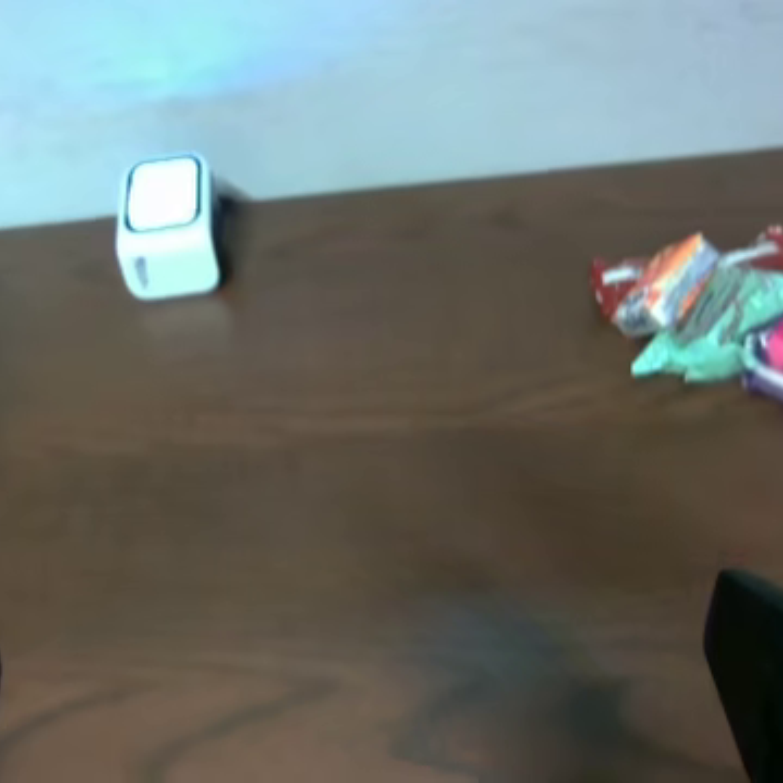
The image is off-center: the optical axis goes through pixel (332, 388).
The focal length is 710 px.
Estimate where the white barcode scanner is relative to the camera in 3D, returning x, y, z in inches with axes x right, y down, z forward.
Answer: -5.7, -4.8, 24.5
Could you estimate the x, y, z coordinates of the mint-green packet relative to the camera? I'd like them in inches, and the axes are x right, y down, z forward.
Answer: 9.8, -1.0, 19.0
